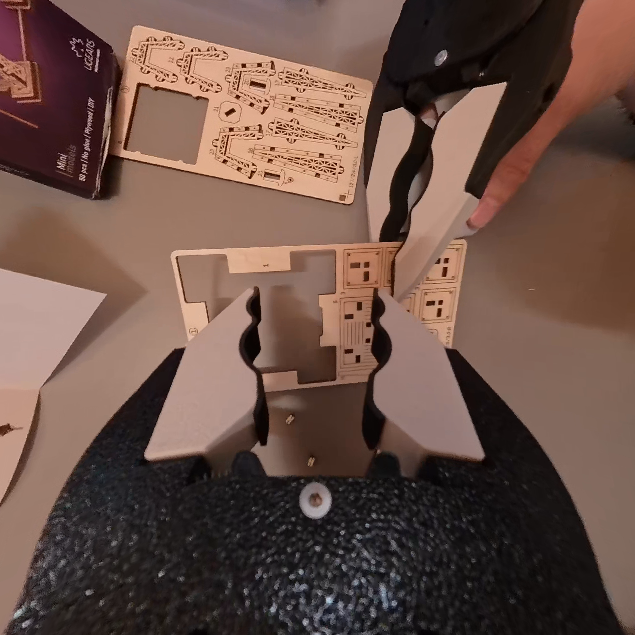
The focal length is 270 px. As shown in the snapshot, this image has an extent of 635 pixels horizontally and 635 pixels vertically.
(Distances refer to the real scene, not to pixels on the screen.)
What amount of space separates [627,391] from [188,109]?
0.37m

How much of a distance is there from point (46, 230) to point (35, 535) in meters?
0.19

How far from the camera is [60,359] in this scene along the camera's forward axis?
0.16 metres

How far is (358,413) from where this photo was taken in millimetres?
184

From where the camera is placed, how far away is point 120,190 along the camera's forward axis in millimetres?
177

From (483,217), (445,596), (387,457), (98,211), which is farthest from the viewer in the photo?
(98,211)

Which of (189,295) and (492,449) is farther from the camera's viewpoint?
(189,295)

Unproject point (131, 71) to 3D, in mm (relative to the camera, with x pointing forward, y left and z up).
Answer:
(178, 124, 164)

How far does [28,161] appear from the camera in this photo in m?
0.14

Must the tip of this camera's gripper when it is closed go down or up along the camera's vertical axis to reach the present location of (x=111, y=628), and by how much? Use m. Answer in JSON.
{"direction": "down", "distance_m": 0.057}

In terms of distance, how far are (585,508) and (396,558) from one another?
25.3 centimetres

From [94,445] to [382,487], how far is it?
0.07 meters

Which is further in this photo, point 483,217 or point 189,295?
point 189,295

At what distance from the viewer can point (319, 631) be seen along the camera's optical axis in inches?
1.44

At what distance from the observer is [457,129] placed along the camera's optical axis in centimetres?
12.0

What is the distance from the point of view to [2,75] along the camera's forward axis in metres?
0.13

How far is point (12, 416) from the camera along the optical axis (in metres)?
0.16

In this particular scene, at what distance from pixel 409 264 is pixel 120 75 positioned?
22.7 centimetres

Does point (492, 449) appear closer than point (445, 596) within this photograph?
No

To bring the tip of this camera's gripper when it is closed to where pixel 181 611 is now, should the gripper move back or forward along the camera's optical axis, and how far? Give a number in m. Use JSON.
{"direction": "back", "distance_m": 0.115}

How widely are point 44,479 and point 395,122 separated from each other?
11.80 inches

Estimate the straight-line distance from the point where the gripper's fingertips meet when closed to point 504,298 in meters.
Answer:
0.14

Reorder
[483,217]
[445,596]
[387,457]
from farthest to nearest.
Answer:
1. [483,217]
2. [387,457]
3. [445,596]

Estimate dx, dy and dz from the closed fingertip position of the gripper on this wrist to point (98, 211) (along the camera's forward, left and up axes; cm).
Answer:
(2.3, 14.5, 5.6)

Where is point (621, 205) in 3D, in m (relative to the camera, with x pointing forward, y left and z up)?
(0.202, -0.231, 0.085)

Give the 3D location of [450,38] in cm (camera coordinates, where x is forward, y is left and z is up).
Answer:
(11.8, -5.9, 12.4)

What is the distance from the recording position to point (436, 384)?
0.259ft
